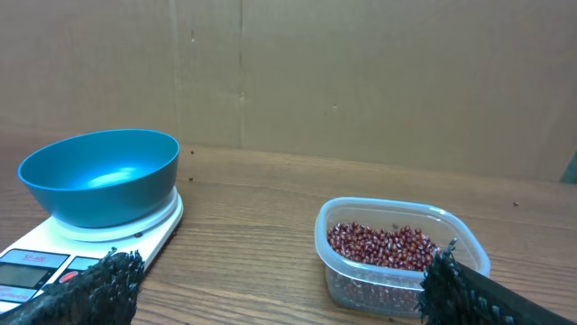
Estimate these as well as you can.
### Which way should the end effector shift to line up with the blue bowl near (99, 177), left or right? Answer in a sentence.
The lateral correction needed for the blue bowl near (99, 177) is to the left.

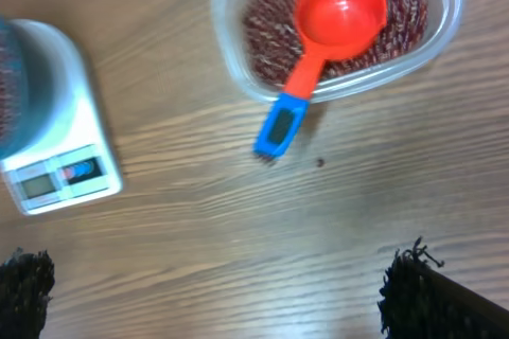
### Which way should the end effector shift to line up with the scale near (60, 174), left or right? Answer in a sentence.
The lateral correction needed for the scale near (60, 174) is to the left.

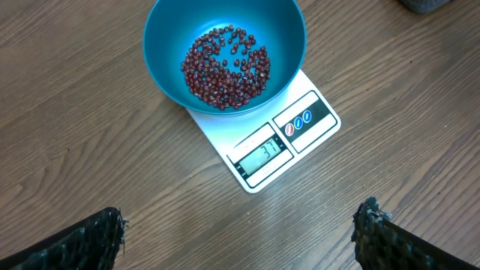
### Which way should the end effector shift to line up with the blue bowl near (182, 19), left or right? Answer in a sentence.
The lateral correction needed for the blue bowl near (182, 19) is to the left.

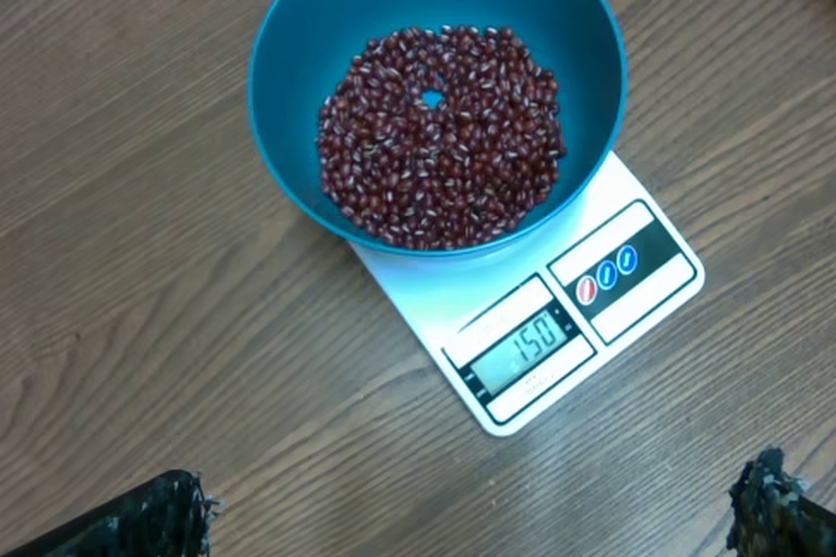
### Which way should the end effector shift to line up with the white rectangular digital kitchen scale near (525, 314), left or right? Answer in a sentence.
The lateral correction needed for the white rectangular digital kitchen scale near (525, 314) is to the right.

